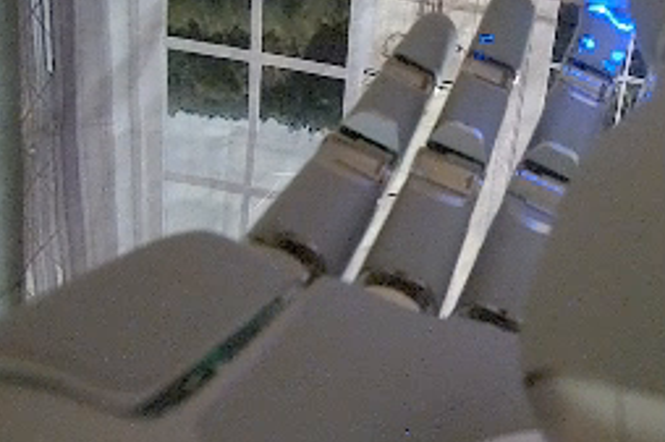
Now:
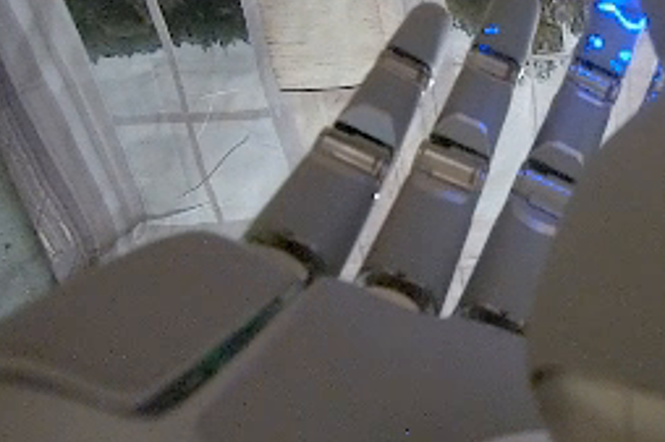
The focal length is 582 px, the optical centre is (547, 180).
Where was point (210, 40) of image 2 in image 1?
[299, 124]
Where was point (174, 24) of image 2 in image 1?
[268, 100]
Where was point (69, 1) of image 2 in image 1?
[172, 53]
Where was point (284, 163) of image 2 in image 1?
hidden
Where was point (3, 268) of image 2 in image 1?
out of view
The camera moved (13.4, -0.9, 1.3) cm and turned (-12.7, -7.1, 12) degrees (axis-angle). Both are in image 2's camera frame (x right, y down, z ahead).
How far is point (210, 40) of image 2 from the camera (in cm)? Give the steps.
Match in image 1: (299, 124)
Lens distortion: small, but non-square pixels can throw off triangulation
Depth by eye ≈ 55.9 cm
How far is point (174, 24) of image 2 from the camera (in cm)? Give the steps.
Match in image 1: (268, 100)
Lens distortion: small, but non-square pixels can throw off triangulation
Depth by eye ≈ 55.5 cm
